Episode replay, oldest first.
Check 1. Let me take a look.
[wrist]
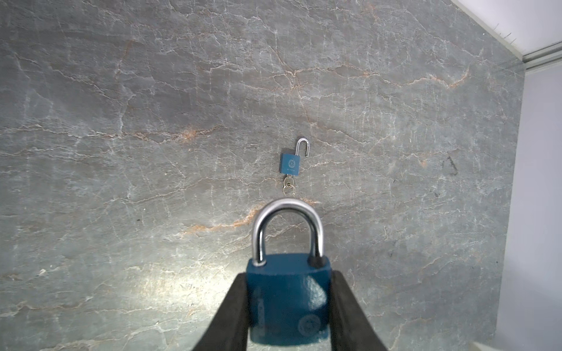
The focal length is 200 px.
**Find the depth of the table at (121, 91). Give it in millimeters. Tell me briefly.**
Around 200 millimeters.

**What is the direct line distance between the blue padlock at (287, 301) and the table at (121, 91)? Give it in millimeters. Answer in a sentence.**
I'd say 242 millimeters.

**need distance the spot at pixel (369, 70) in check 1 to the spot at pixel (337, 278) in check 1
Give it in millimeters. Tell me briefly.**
Somewhere around 319 millimeters.

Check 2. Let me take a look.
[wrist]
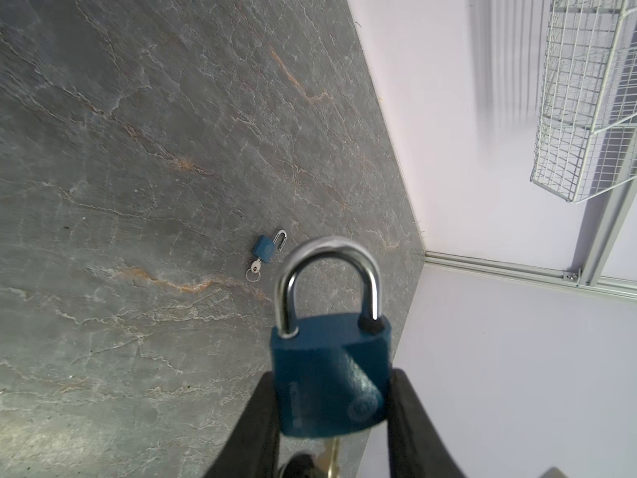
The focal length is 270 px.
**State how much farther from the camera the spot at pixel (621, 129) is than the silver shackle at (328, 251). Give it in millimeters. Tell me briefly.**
307 millimeters more distance.

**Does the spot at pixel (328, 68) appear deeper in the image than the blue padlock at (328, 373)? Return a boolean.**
true

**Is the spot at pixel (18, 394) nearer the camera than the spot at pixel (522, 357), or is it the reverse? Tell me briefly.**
The spot at pixel (18, 394).

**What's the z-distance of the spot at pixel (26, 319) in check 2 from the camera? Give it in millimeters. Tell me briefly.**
Roughly 189 millimeters from the viewpoint.

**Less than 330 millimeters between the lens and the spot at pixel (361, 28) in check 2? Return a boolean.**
false

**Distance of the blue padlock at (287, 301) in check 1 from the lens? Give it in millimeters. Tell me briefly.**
About 76 millimeters from the camera.

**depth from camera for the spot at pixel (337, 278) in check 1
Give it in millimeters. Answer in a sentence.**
The depth is 84 millimeters.

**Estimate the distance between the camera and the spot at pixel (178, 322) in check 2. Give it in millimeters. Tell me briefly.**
Roughly 268 millimeters.

